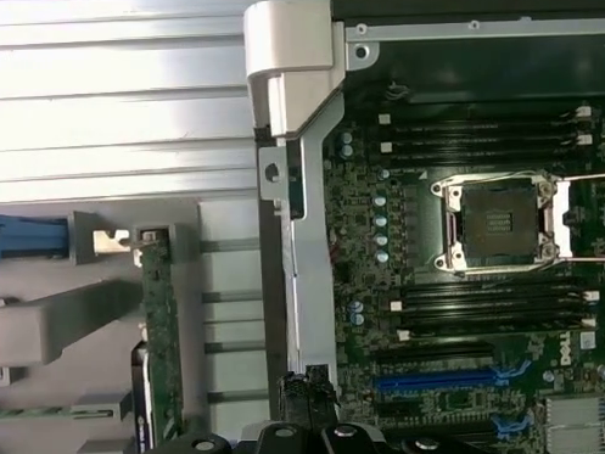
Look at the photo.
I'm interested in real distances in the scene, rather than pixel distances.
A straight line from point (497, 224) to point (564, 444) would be 177 mm long.
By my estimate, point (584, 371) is 370 mm from the camera.
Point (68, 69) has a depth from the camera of 368 mm.
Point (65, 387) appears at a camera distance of 356 mm.
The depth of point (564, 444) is 364 mm.
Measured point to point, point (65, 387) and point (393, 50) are 332 mm apart.
